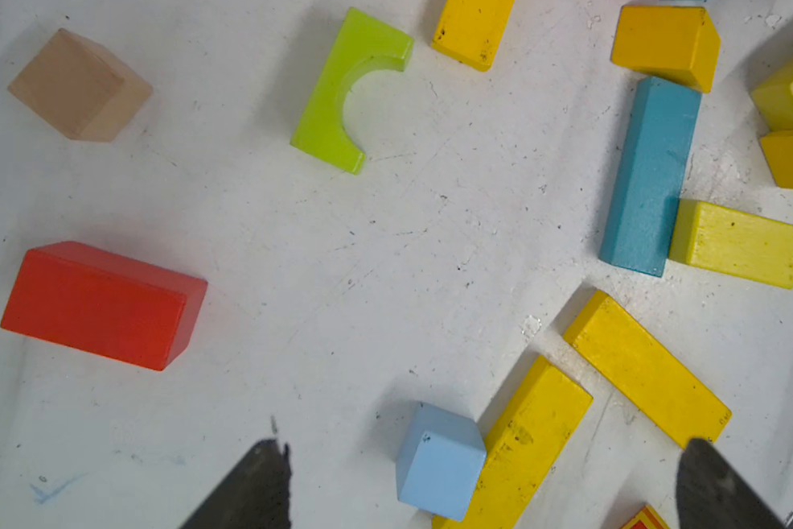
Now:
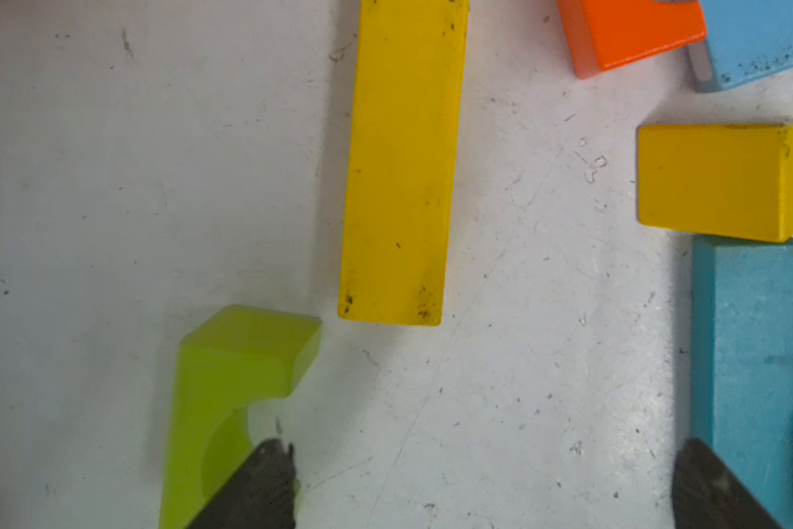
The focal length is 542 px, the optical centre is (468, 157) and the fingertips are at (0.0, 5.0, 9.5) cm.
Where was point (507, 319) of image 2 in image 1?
[522, 92]
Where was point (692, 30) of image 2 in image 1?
out of view
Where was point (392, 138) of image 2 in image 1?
out of view
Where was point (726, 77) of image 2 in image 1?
out of view
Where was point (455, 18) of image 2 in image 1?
out of view
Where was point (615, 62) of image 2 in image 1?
out of view
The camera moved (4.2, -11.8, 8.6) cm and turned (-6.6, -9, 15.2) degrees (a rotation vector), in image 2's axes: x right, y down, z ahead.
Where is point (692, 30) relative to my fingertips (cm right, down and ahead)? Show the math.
Match in image 1: out of view, so can't triangulate
Depth by eye ≈ 13.6 cm
Right of the camera ≈ 5.6 cm
Down from the camera ≈ -3.0 cm
From the fingertips = (right, down, depth) - fingertips = (5.6, -3.0, 13.6) - (0.0, 5.0, 9.5) = (5.6, -8.0, 4.1) cm
If I closed now, would that point be between the fingertips? no
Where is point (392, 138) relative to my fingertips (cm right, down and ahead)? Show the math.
Match in image 1: out of view, so can't triangulate
Depth by eye ≈ 14.9 cm
Right of the camera = (x - centre x) · depth / focal length = (392 - 468) · 14.9 / 542 = -2.1 cm
Down from the camera = (y - centre y) · depth / focal length = (138 - 157) · 14.9 / 542 = -0.5 cm
From the fingertips = (right, down, depth) - fingertips = (-2.1, -0.5, 14.9) - (0.0, 5.0, 9.5) = (-2.1, -5.5, 5.4) cm
If I closed now, would that point be between the fingertips? no
